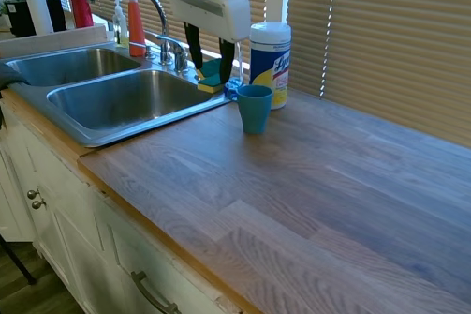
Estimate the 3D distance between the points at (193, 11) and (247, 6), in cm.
12.0
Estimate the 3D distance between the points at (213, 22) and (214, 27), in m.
0.009
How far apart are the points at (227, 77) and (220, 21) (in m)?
0.115
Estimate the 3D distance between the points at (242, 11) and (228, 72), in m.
0.130
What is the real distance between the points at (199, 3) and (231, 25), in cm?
9.5
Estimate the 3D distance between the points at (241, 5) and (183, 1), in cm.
14.6
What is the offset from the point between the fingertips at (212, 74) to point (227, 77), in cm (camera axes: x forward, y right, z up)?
-3.8, 3.1, -1.4
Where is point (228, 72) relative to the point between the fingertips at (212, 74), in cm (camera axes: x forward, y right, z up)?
-4.5, 3.3, -0.7
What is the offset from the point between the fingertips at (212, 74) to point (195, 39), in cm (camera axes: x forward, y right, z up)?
-1.8, -3.1, 6.3
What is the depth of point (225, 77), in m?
0.698
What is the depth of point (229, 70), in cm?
69.5
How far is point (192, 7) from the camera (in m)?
0.659
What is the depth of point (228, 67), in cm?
68.7
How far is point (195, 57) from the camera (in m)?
0.742
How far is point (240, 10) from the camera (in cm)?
58.7
